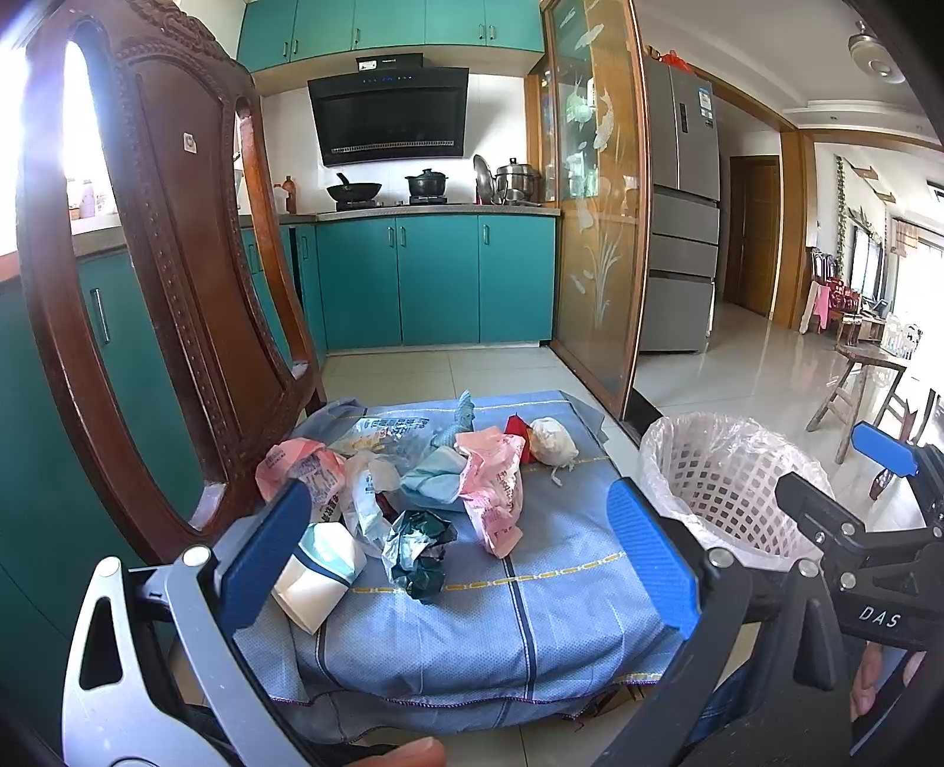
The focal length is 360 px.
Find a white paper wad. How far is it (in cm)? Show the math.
Location: (552, 441)
Edge pixels: (537, 460), (570, 434)
Apparent size = sqrt((570 - 537)^2 + (460 - 434)^2) = 42 px
Physical size: about 5.0 cm
Depth = focal length * physical size / apparent size = 360 * 5.0 / 42 = 42.9 cm
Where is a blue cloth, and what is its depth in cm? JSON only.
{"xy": [531, 596], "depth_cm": 26.1}
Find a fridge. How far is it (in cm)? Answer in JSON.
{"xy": [682, 207], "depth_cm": 160.6}
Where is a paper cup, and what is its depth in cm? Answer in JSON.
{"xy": [319, 576], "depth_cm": 25.0}
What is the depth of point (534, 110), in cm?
187.1
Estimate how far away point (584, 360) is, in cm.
163.1
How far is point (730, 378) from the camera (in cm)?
171.4
